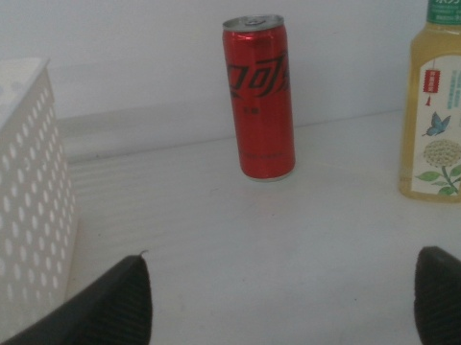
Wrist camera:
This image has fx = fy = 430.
Along the gripper's pointing direction, would the white perforated dustbin lie beyond a 46 millimeters advance? True or false? -> true
Along the gripper's pointing direction, would the slim red soda can lie beyond a 400 millimeters advance? True or false? -> false
Along the gripper's pointing direction, would the yellow tea bottle lie beyond a 500 millimeters advance? True or false? -> false
What direction, left or right, puts the gripper in line with the yellow tea bottle? -> right
L/R offset to the slim red soda can from the tips in mm? -> 10 to the left
Right or left: which way to slide the gripper toward the white perforated dustbin? -> left
